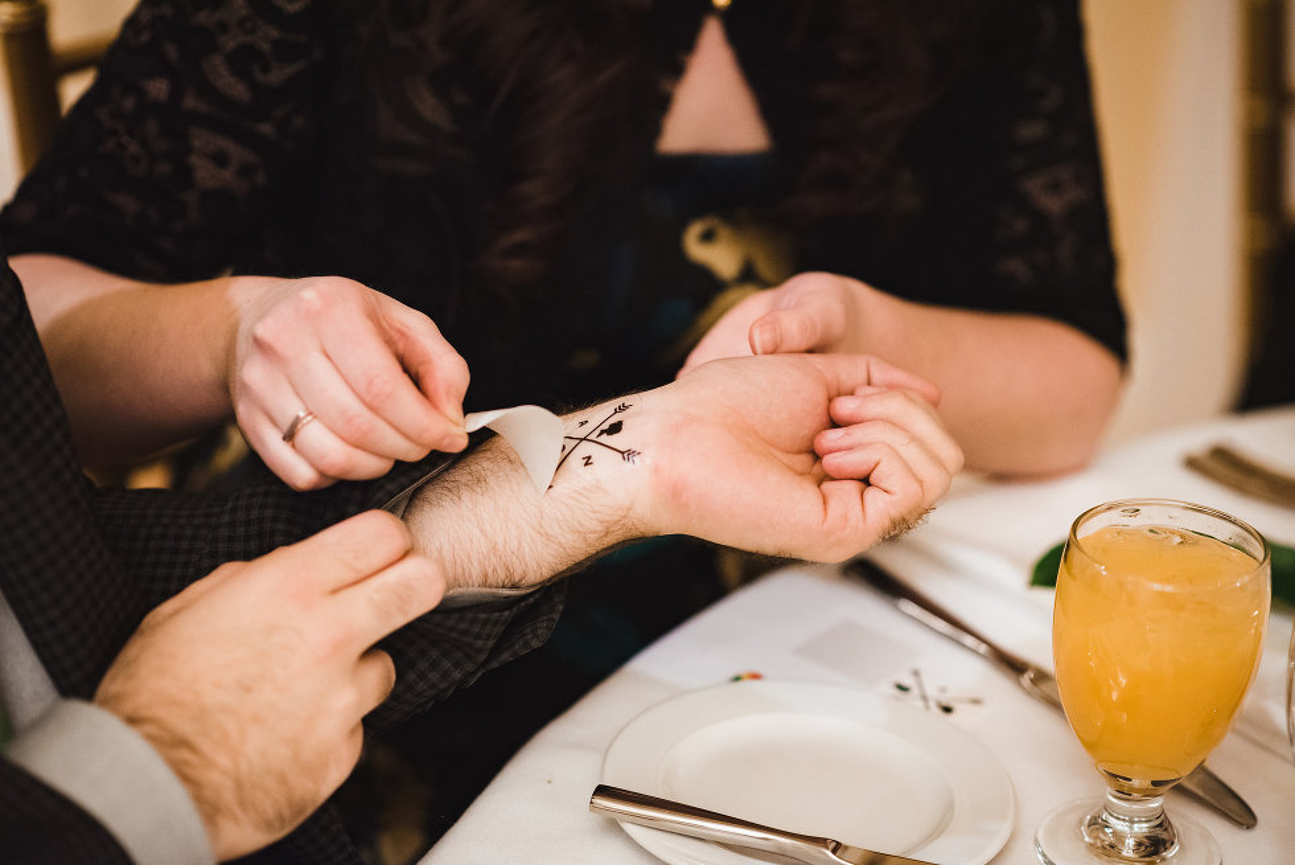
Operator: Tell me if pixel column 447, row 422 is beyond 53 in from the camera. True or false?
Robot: false
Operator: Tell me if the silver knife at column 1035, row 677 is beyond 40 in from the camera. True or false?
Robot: false
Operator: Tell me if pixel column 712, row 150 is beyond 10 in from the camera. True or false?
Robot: true
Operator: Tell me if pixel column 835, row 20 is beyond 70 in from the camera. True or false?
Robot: false
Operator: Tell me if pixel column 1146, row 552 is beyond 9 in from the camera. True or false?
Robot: true
